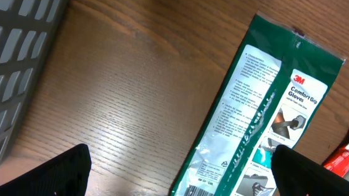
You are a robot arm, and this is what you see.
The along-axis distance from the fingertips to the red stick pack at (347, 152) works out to 14.2 cm.
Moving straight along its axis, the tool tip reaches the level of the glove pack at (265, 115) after 14.3 cm.
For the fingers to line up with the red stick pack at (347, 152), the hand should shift 23.8 cm right.
